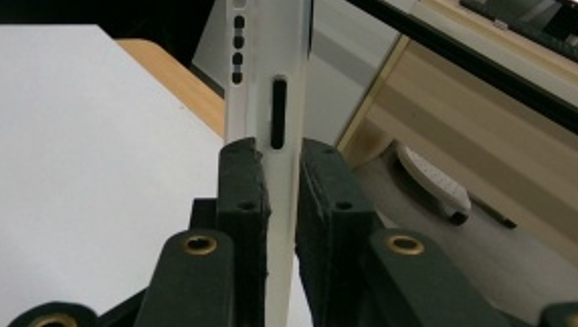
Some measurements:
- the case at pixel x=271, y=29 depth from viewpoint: 0.085 m
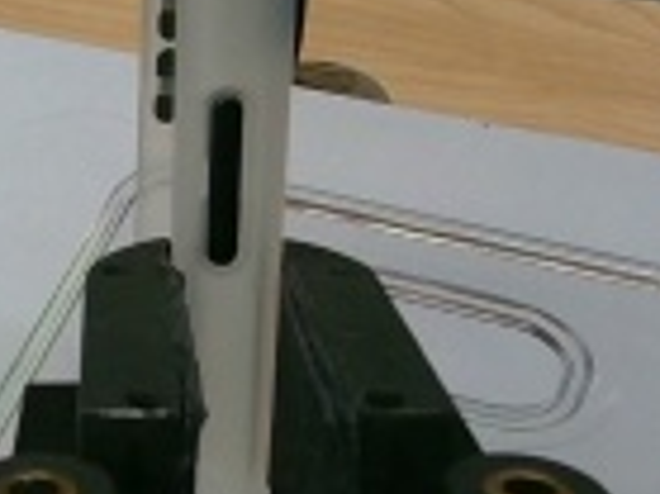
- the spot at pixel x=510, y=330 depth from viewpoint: 0.241 m
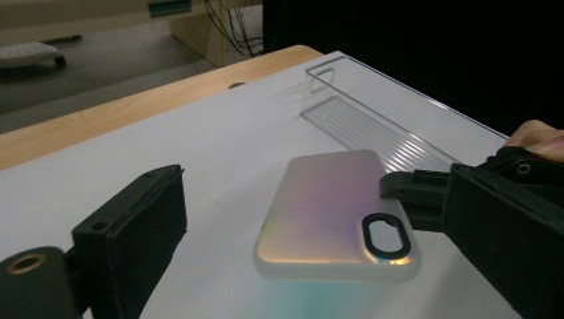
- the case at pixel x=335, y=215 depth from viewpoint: 0.155 m
